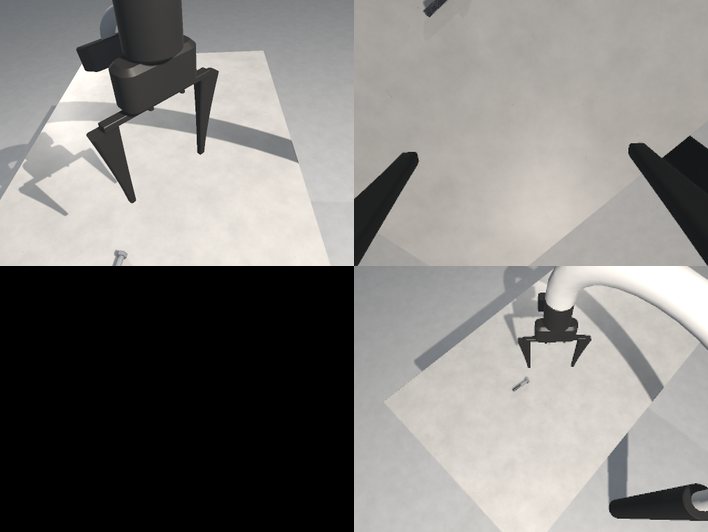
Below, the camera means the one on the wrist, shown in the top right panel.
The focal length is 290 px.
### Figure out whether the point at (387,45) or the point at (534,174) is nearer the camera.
The point at (387,45), it seems.

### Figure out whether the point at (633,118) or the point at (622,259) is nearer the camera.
The point at (633,118), it seems.

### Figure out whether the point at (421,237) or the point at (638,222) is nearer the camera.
The point at (421,237), it seems.

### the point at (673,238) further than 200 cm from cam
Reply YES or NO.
NO

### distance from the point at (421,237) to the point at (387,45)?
~28.1 cm

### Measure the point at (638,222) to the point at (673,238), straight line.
Looks like 18.9 cm.

